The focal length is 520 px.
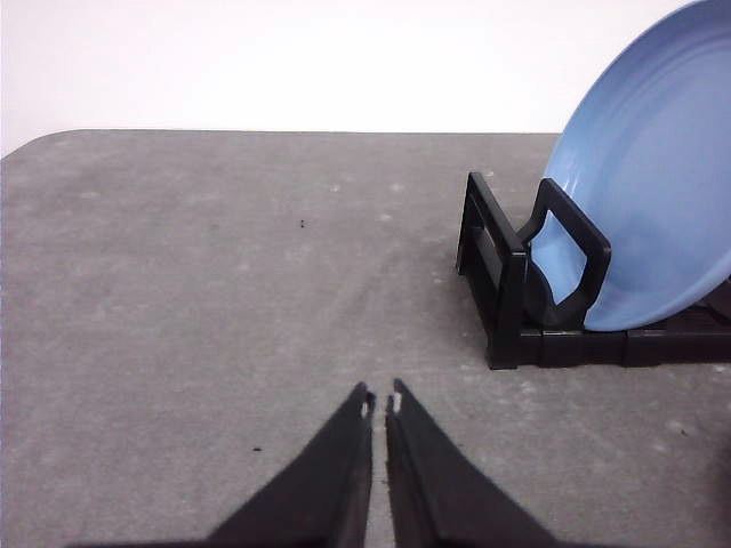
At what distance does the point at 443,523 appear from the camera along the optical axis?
0.07 meters

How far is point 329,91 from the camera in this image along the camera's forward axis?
679 mm

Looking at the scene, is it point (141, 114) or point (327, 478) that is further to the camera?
point (141, 114)

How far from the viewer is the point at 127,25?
631 millimetres

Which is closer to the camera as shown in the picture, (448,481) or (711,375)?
(448,481)

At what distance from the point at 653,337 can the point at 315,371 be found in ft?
0.65

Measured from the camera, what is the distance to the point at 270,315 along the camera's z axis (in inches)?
13.73

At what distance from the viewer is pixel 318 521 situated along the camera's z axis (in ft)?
0.24

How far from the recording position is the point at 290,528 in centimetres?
7.0

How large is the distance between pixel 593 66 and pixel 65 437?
27.19 inches

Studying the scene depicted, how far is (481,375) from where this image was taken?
30.5 centimetres

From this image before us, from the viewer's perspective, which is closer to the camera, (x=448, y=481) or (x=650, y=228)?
(x=448, y=481)

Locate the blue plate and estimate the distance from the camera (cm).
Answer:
(657, 194), 32.0 cm

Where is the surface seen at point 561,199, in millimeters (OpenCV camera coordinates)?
(118, -48, 340)

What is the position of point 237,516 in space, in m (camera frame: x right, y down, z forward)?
(-0.020, 0.034, 0.073)

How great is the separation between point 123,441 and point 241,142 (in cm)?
47.6

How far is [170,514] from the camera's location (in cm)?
22.5

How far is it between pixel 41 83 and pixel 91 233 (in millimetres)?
357
